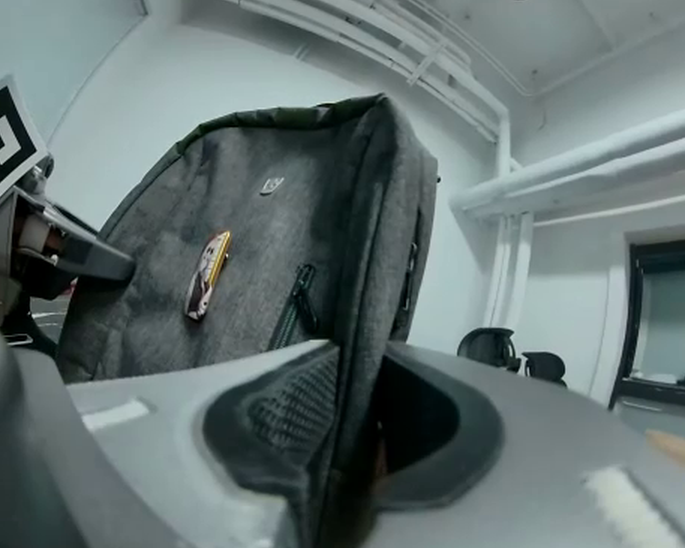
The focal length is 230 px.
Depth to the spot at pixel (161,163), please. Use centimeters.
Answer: 18.6
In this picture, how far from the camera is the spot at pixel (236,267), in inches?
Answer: 6.2
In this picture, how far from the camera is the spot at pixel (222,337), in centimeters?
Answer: 14.6
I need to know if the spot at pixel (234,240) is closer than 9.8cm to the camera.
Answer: Nope
